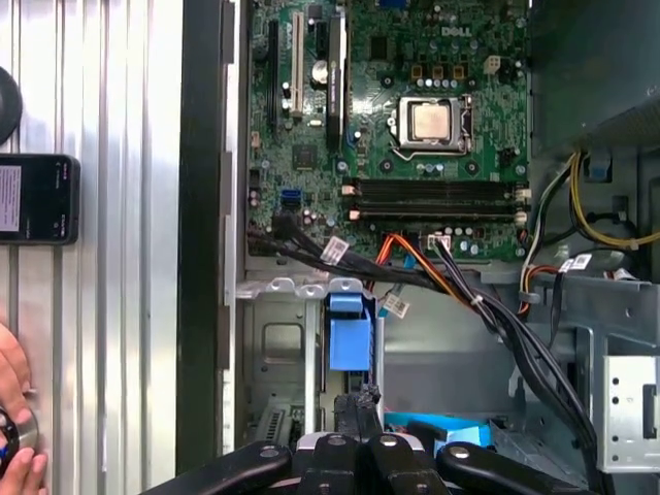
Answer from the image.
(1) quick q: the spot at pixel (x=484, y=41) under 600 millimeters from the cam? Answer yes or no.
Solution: Yes.
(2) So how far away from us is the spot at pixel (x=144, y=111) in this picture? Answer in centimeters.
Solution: 36.7
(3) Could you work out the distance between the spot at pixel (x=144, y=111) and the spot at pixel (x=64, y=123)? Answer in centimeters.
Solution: 7.3
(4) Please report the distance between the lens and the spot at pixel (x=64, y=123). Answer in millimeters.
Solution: 365
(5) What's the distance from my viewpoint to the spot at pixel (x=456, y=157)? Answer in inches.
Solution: 14.0
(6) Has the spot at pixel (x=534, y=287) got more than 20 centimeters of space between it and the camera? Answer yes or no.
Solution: Yes.
